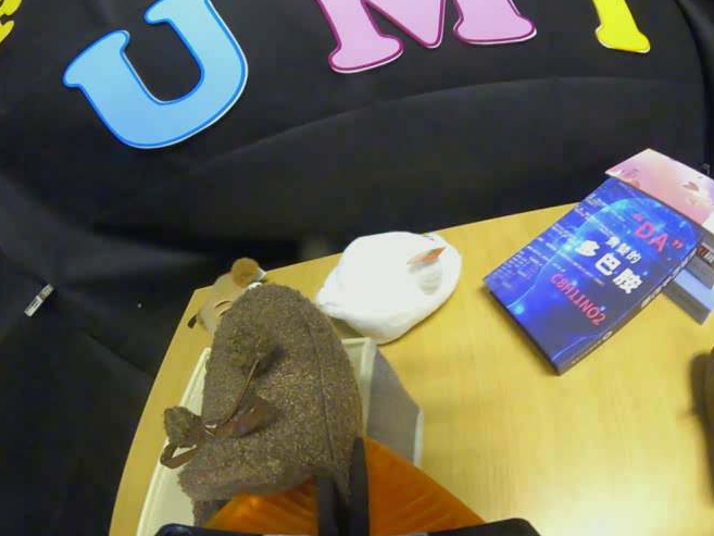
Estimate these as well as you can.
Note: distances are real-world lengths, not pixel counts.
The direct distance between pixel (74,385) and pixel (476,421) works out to 93.4 centimetres.
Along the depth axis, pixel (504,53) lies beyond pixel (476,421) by 11.1 centimetres.
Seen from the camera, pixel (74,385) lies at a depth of 65.9 centimetres.
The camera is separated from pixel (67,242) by 66.9 centimetres.
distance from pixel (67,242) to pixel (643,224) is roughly 113.0 centimetres
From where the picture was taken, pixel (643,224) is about 35.0 centimetres away.
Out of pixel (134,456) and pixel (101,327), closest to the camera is pixel (134,456).
